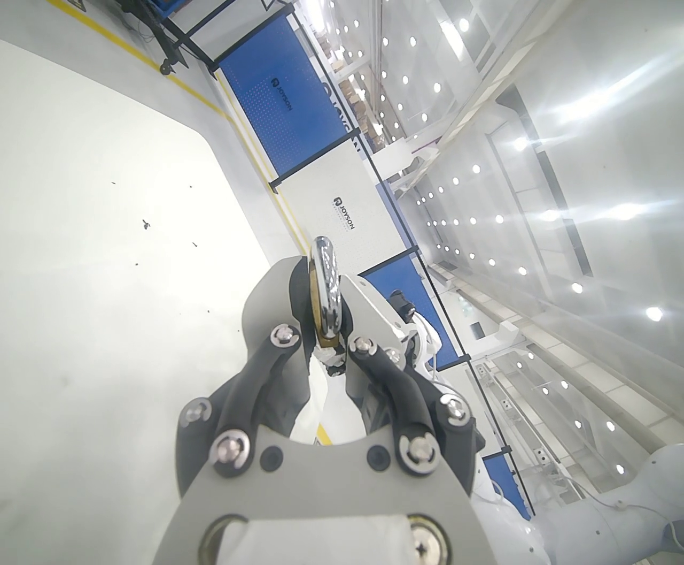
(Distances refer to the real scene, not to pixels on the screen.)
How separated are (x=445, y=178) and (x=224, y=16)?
538.4cm

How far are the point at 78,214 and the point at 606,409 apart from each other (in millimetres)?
6544

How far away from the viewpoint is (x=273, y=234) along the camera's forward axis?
2.496 m

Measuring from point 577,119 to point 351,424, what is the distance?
4.543 meters

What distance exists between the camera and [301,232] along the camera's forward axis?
304.9 centimetres

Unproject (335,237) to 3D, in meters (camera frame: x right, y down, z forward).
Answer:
(0.039, -0.522, 3.000)

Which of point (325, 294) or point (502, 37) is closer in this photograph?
point (325, 294)

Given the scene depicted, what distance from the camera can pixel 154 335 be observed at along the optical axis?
0.784 ft

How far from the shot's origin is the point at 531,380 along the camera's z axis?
5.397 metres

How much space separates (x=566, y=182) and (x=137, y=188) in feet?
16.634

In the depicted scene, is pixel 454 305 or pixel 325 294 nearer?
pixel 325 294

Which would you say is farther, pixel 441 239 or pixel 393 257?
pixel 441 239

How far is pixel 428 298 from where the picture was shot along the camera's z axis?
2.995 m

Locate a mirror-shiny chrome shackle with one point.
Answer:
(328, 263)

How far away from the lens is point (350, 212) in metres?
2.904

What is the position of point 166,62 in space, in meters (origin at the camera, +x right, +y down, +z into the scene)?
(-1.208, -1.591, 1.722)

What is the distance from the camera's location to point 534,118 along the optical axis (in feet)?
11.586

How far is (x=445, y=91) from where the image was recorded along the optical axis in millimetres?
4572
